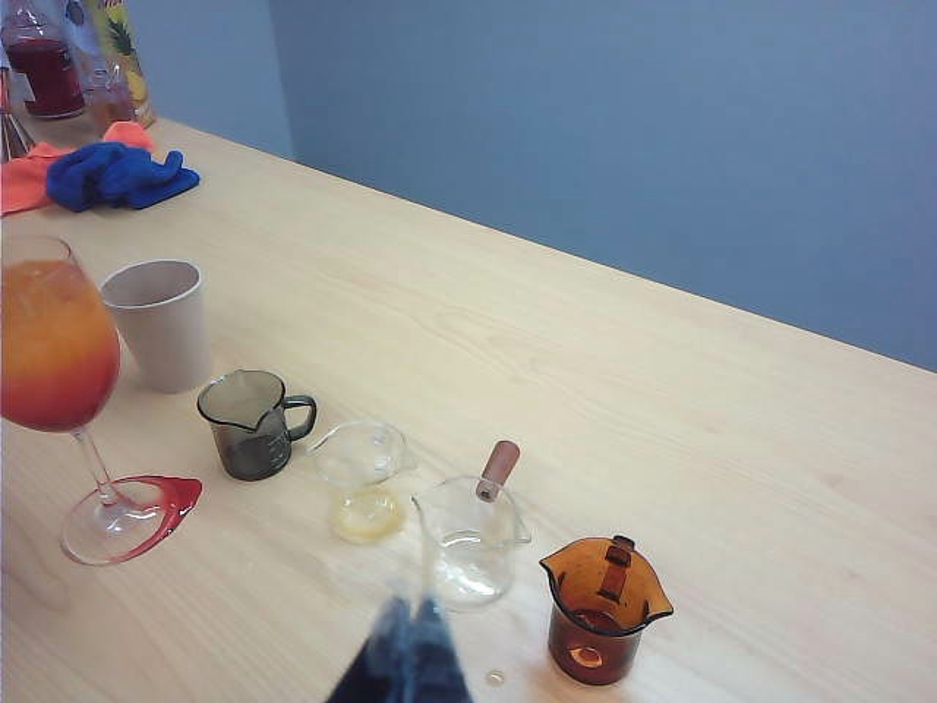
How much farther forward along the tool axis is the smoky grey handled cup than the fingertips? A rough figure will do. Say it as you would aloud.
thirty-one centimetres
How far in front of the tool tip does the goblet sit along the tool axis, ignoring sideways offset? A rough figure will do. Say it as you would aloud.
twenty-three centimetres
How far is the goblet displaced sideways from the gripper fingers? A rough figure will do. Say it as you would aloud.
twenty-one centimetres to the left
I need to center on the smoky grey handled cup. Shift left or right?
left
